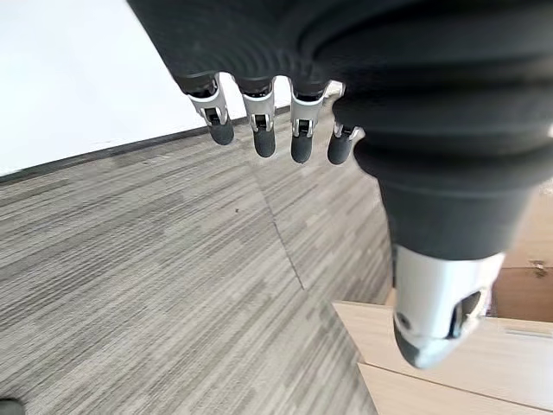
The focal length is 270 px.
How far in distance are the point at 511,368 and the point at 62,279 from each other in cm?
118.8

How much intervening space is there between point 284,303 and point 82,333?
22.91 inches

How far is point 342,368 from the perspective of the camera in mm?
1162

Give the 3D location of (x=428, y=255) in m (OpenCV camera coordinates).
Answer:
(0.034, 0.008, 0.064)

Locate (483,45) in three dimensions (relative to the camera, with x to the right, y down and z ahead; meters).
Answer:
(0.030, -0.027, 0.041)

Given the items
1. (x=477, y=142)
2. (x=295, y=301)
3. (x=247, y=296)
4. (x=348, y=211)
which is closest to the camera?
(x=477, y=142)

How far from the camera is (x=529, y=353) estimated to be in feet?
2.42

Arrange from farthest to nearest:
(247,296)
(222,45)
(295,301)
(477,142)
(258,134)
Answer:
(295,301) → (247,296) → (258,134) → (222,45) → (477,142)

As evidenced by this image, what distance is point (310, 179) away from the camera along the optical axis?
117.0 cm

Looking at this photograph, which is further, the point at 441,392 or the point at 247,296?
the point at 441,392

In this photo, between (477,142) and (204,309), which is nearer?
(477,142)

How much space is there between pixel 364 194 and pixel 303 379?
100.1 centimetres

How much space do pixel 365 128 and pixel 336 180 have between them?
131.6 cm

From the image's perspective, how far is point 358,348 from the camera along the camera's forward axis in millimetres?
1245

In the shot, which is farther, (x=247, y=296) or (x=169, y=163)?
(x=247, y=296)

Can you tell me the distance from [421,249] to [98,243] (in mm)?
668

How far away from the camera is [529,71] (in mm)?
42

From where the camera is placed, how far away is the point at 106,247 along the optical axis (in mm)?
587

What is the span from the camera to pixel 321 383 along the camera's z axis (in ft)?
3.42

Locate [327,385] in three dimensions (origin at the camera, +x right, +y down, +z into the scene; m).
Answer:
(0.179, 0.641, 1.068)

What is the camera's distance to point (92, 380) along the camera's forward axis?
53.4 centimetres

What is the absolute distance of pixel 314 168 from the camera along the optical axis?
121.2 cm

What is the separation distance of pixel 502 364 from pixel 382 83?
3.586ft
